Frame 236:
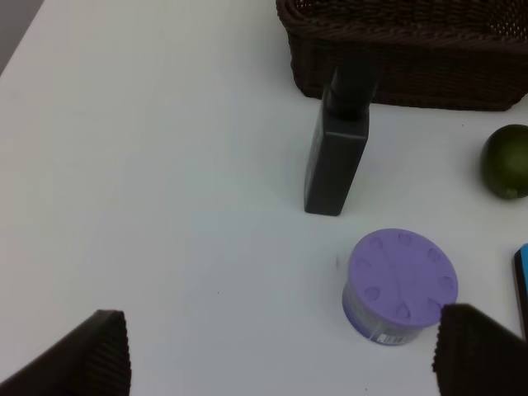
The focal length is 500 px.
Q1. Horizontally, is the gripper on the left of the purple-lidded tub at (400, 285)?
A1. yes

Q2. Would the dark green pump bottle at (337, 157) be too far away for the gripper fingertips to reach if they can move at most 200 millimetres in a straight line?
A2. yes

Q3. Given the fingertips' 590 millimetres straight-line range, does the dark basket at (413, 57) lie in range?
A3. yes

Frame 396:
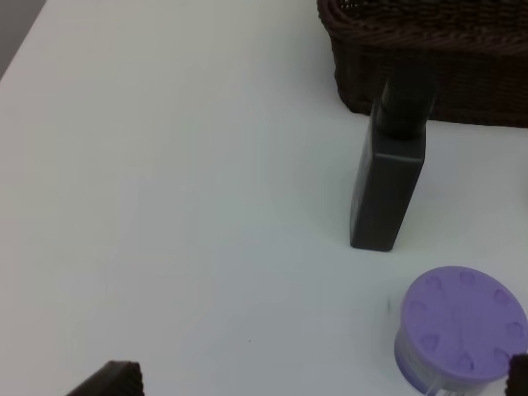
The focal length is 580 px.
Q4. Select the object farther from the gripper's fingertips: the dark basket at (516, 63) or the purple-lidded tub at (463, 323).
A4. the dark basket

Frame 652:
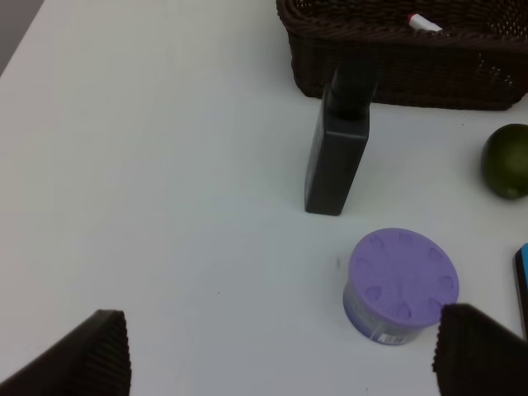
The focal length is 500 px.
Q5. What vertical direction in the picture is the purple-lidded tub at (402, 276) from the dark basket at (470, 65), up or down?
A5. down

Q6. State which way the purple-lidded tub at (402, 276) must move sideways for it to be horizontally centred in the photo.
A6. left

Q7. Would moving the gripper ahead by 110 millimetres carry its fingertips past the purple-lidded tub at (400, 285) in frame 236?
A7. no

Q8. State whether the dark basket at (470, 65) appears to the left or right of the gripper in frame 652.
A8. right

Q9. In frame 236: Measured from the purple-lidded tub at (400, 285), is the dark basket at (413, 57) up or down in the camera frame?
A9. up

